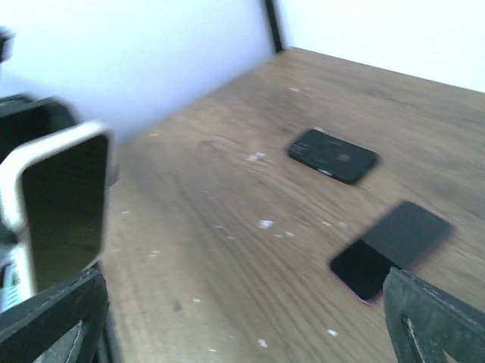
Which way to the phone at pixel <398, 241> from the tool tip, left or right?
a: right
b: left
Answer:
a: right
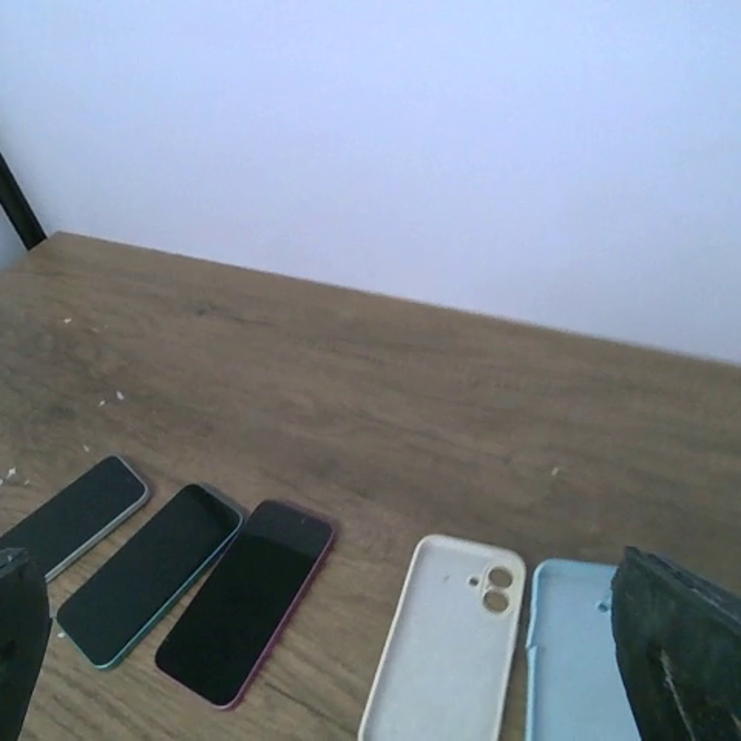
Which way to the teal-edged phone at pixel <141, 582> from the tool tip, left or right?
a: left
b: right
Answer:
a: left
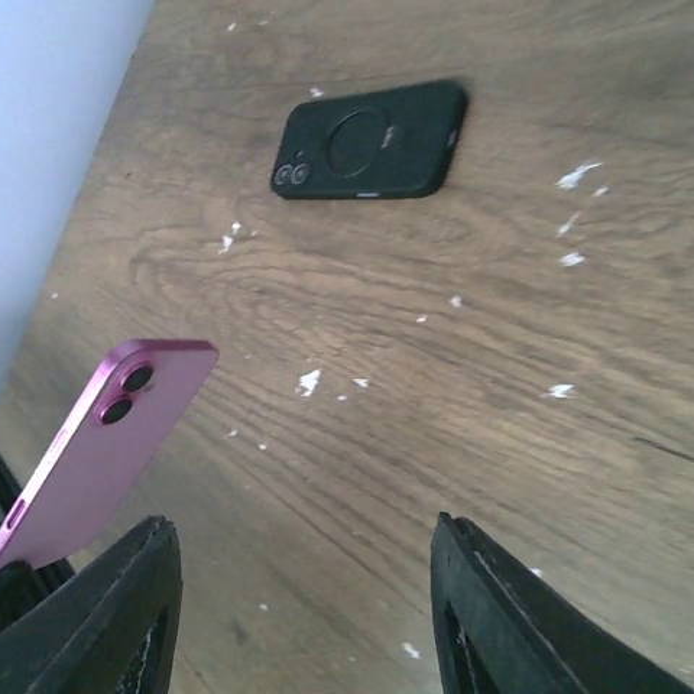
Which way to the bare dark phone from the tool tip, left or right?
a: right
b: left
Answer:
a: right
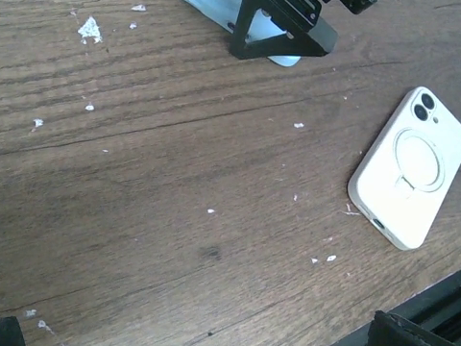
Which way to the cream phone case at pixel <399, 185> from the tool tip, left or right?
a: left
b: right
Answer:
b: right
